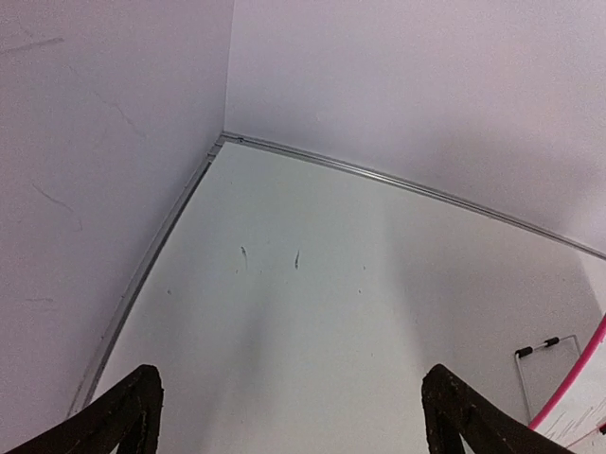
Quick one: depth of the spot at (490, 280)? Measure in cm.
About 40.4 cm.

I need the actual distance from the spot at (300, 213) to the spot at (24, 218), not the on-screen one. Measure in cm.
32.5 cm or so.

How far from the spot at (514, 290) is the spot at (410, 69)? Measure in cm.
Estimated: 36.2 cm.

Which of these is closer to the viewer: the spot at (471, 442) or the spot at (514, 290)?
The spot at (471, 442), I think.

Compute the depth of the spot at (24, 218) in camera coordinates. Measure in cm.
That's 15.3 cm.

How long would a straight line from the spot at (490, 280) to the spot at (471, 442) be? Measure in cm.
I'd say 42.0 cm.

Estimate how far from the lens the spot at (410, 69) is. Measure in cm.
The camera is 41.2 cm from the spot at (410, 69).

